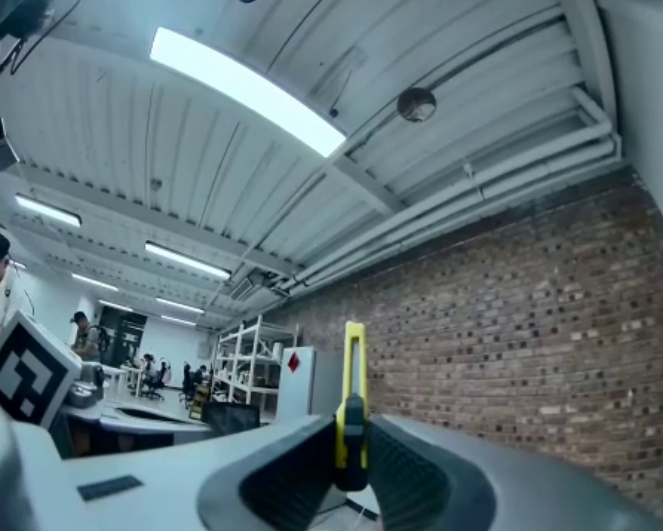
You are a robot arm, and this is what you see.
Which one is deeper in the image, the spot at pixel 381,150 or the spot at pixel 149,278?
spot at pixel 149,278
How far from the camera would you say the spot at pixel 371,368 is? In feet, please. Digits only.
6.2
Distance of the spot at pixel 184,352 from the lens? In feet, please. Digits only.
15.5
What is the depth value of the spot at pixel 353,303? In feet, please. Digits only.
7.9
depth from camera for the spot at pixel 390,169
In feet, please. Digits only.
5.8
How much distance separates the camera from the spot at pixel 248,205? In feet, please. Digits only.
7.5
